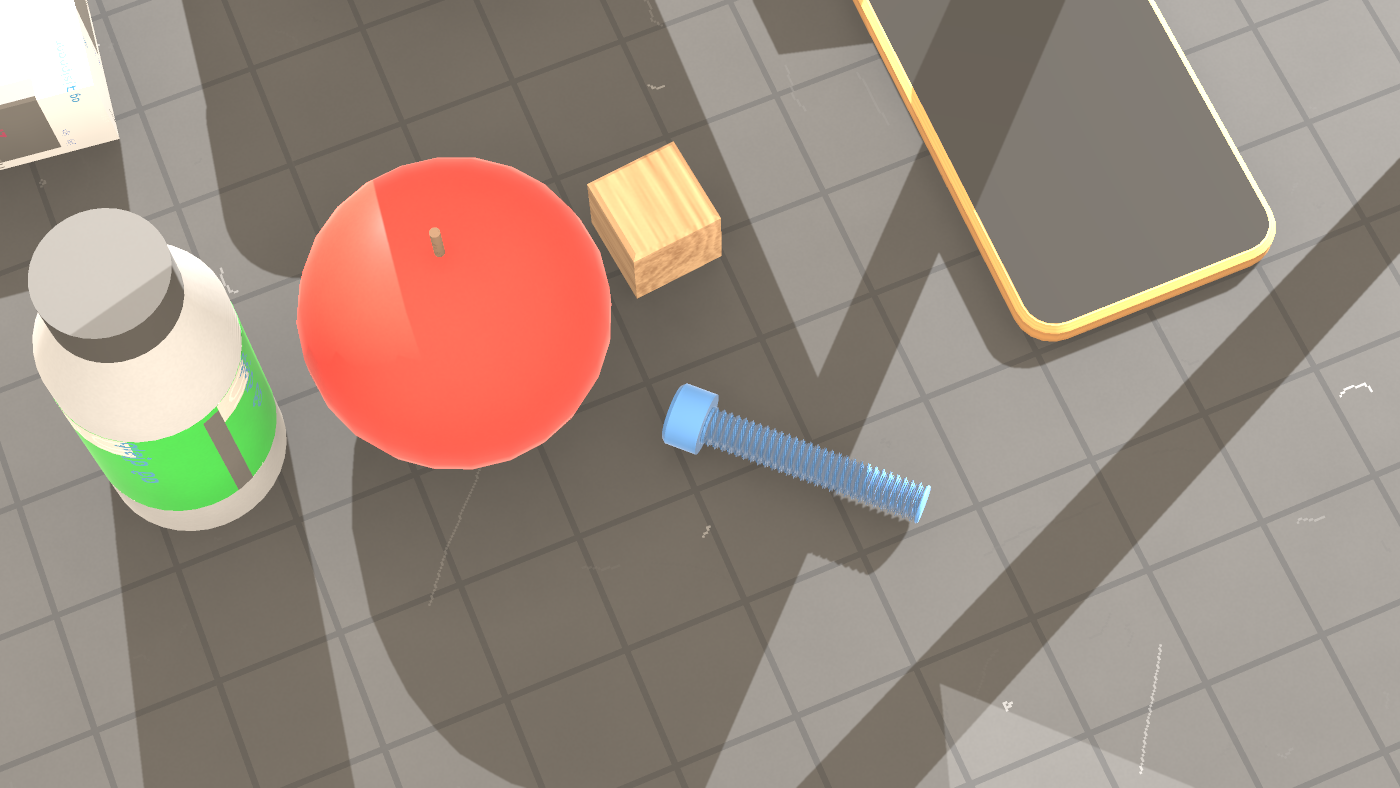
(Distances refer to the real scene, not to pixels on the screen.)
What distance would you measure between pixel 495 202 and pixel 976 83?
5.62 inches

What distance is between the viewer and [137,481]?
58.3 centimetres

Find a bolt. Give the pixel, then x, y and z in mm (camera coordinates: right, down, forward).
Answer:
(784, 453), at (20, 14, 607)

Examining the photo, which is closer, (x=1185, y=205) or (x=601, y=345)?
(x=601, y=345)

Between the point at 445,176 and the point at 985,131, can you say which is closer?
the point at 445,176

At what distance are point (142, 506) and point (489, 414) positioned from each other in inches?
3.69

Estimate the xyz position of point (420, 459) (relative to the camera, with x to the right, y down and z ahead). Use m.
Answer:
(-0.065, 0.015, 0.586)

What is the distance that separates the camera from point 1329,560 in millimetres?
607

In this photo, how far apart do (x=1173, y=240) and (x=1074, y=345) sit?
0.036m

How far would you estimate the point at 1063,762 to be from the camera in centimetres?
59.0

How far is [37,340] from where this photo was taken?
1.806ft

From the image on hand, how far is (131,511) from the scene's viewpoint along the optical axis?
0.616 metres

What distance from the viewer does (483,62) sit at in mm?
661

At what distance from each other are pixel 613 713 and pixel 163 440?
123mm

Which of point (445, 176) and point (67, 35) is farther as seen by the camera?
point (67, 35)

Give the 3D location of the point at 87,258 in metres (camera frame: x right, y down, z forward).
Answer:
(-0.128, -0.028, 0.529)

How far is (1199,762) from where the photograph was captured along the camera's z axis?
23.20 inches

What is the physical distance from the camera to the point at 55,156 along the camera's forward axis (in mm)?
652
